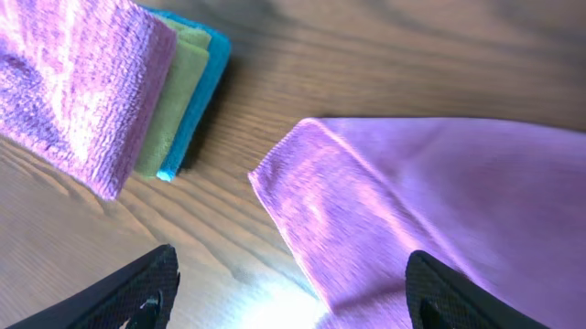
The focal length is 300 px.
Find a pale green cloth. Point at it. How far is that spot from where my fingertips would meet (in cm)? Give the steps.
Where the fingertips would meet: pixel (289, 272), depth ≈ 9.5 cm
Pale green cloth: pixel (189, 60), depth ≈ 21.6 cm
Forward = object depth - fingertip depth = 21.6 - 9.5 = 12.1 cm
Right of the fingertips ≈ -7.3 cm
Down from the fingertips ≈ -11.0 cm
Total distance = sqrt(forward^2 + right^2 + down^2) = sqrt(12.1^2 + (-7.3)^2 + (-11.0)^2) = 17.9 cm
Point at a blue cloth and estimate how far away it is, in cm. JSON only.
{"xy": [218, 49], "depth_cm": 25.0}
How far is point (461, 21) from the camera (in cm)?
20.8
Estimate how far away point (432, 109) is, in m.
0.20
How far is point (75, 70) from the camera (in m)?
0.18
